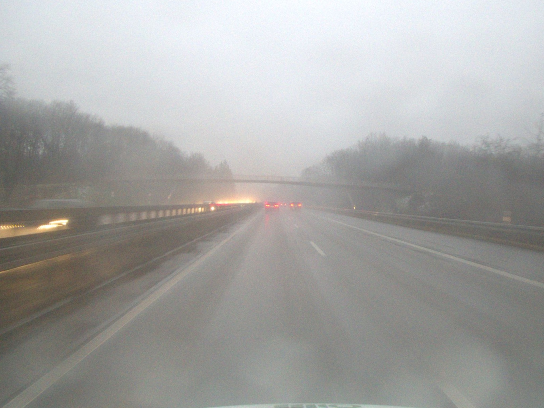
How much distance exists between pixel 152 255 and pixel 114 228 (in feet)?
6.46

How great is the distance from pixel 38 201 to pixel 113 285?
33.9 ft

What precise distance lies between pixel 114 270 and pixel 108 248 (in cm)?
388

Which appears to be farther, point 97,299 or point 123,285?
point 123,285

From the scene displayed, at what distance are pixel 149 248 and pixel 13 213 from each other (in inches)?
288

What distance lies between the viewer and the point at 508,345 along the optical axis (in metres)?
5.95

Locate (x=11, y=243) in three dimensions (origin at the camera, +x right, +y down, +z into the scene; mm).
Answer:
(-4112, 603, 8794)

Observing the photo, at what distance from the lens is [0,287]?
829 cm

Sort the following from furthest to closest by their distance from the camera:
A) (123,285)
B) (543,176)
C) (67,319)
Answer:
(543,176)
(123,285)
(67,319)

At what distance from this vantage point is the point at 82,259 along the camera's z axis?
11760 mm

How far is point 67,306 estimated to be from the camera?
768cm

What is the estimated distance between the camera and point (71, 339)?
6.14 metres

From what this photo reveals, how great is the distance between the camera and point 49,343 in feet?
19.9

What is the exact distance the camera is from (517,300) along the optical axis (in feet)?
28.1

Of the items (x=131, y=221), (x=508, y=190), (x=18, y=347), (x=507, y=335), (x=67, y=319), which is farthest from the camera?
(x=508, y=190)

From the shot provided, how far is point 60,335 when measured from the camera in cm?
651

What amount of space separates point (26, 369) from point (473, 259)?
12489mm

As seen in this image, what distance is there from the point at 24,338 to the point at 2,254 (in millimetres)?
2095

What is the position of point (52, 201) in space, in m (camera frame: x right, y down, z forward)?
(-7.40, -0.10, 18.81)

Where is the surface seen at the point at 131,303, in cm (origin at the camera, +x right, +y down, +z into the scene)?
(-206, 140, 813)

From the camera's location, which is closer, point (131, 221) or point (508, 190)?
point (131, 221)

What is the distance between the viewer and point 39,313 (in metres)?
6.99

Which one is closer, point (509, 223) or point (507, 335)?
point (507, 335)
